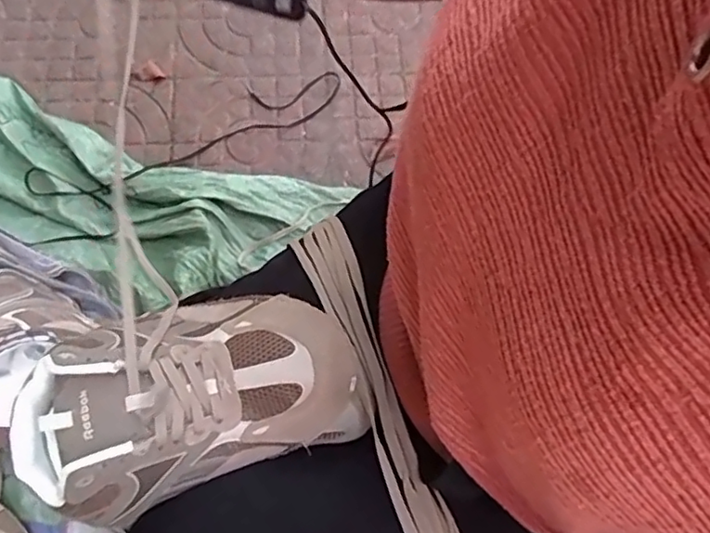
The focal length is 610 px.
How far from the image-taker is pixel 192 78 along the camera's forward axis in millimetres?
990

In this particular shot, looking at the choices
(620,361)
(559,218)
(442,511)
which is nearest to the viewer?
(620,361)

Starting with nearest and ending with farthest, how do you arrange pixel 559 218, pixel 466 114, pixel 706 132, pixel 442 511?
pixel 706 132 → pixel 559 218 → pixel 466 114 → pixel 442 511

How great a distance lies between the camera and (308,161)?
0.953 meters

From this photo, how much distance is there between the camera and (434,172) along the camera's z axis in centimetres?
28.8

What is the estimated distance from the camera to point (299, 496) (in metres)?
0.455

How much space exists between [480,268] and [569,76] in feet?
0.269

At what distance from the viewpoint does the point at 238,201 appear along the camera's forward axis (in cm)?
87.0

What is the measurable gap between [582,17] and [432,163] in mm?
87

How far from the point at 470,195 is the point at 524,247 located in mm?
37

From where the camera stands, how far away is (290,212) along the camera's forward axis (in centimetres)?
89.4

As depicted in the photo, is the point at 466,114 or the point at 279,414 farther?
the point at 279,414

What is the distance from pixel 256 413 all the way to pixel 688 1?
1.107 feet

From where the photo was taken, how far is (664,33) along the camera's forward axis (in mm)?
193

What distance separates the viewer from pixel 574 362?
0.222 m

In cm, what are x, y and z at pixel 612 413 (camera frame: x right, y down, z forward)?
(8.2, 4.8, 21.1)

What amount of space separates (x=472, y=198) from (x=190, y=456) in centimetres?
27.1

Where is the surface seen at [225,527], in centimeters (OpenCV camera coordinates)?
(-9.7, 19.5, 44.2)

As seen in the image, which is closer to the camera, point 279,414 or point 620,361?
point 620,361

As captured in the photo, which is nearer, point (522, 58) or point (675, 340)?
point (675, 340)

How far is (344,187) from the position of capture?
3.065ft

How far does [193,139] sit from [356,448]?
2.080 ft

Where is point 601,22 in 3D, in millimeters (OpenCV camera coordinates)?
(78, -78, 215)
